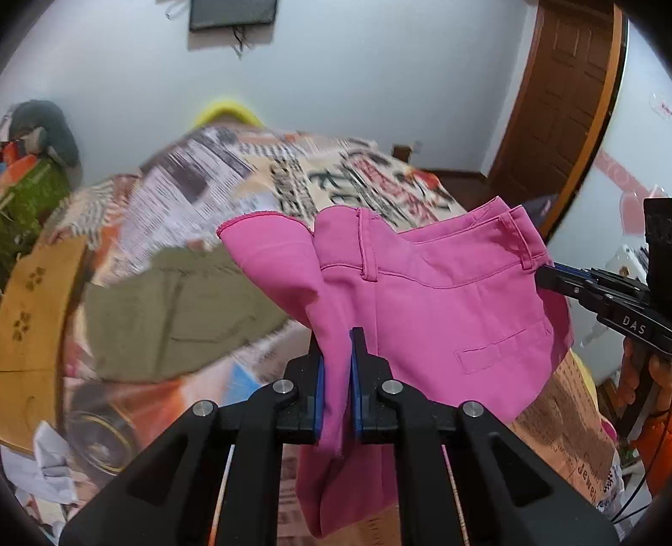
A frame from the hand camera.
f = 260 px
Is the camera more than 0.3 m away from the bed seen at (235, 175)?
Yep

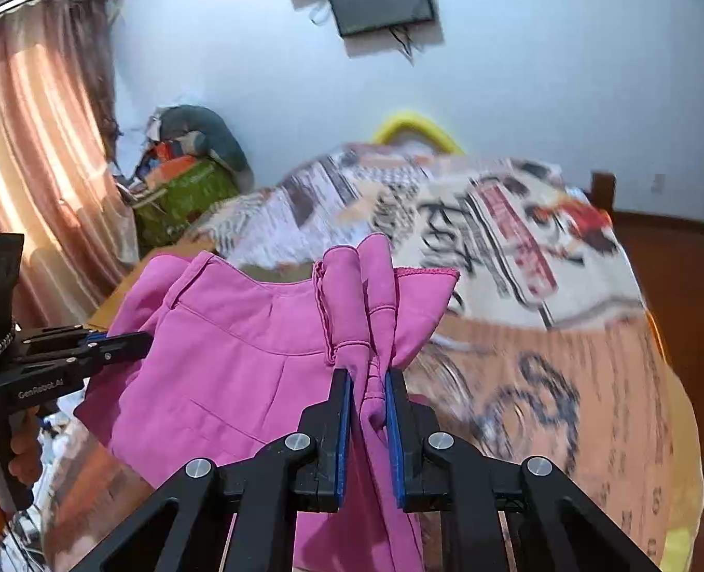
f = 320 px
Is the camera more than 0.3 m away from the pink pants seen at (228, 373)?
Nope

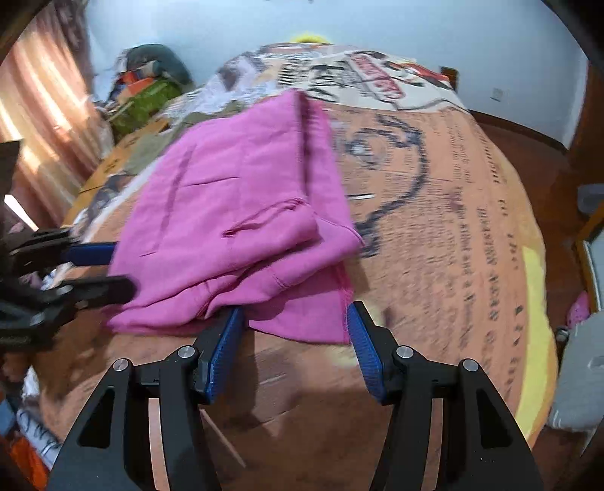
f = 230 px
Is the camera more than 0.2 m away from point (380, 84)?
Yep

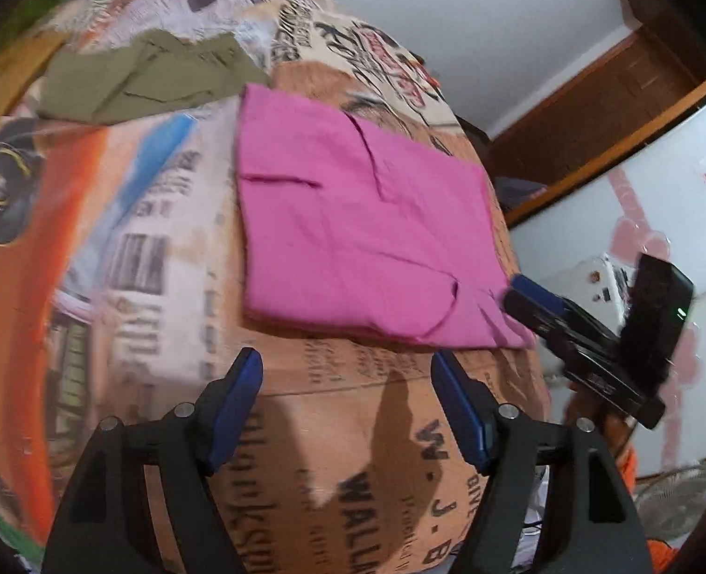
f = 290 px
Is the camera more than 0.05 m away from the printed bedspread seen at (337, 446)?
Yep

